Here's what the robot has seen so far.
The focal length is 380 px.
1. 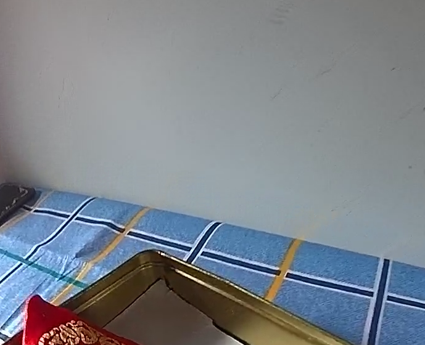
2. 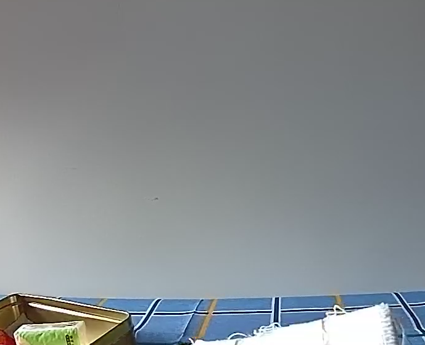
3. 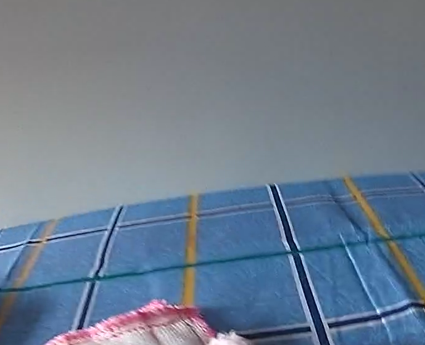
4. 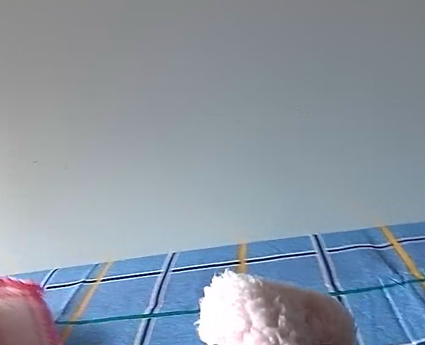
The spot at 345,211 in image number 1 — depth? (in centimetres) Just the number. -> 29.8
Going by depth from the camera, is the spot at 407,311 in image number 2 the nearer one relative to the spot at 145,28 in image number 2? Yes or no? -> yes
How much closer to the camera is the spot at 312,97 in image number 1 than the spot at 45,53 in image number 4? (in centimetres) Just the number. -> 10.7
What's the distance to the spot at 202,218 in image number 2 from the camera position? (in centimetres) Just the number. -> 47.6
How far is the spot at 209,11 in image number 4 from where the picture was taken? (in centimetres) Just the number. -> 36.2
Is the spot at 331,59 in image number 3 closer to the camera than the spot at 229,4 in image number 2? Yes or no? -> yes
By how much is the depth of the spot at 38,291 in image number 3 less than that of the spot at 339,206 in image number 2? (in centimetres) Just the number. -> 16.8
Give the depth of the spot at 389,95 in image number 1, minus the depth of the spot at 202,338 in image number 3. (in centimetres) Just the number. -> 7.1
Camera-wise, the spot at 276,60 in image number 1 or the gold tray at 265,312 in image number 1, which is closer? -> gold tray at 265,312 in image number 1
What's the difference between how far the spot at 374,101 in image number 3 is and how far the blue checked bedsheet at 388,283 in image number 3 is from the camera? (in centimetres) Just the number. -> 13.5
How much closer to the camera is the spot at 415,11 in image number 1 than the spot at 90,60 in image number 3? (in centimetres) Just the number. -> 12.5
